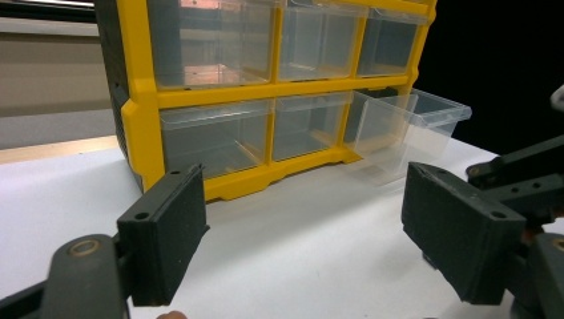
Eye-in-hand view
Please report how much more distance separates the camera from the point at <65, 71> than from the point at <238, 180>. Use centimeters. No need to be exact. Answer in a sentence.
My estimate is 75 cm.
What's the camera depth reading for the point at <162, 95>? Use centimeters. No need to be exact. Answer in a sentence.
I'd estimate 23 cm.
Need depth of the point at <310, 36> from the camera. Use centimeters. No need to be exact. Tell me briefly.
Somewhere near 31 cm.
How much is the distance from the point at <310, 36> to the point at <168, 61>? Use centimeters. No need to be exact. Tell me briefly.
Approximately 15 cm.
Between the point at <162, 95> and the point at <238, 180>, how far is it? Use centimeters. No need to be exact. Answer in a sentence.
That's roughly 12 cm.
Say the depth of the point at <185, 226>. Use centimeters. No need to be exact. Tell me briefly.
Estimated at 8 cm.
